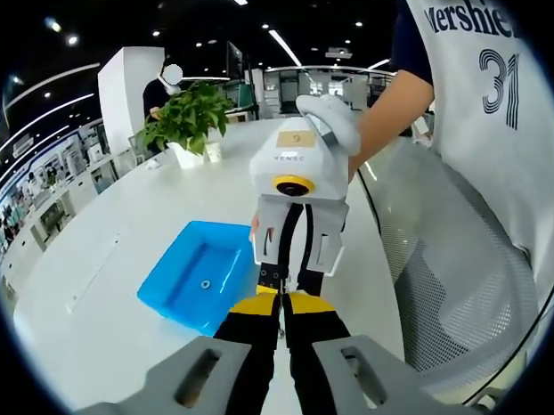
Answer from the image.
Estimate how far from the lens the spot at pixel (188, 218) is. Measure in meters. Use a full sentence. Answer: Relative to the camera, the spot at pixel (188, 218) sits at a depth of 0.404 meters.
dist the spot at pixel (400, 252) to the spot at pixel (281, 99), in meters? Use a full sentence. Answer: The real-world distance between the spot at pixel (400, 252) and the spot at pixel (281, 99) is approximately 6.417 meters.
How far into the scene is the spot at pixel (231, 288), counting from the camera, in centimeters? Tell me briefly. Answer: The spot at pixel (231, 288) sits 21.7 centimeters from the camera.
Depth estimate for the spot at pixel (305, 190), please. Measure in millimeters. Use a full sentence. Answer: From the viewpoint of this photo, the spot at pixel (305, 190) is 125 millimeters away.
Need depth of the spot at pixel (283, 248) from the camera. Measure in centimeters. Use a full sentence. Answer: From where the picture was taken, the spot at pixel (283, 248) is about 16.9 centimeters away.
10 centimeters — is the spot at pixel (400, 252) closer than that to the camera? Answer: No
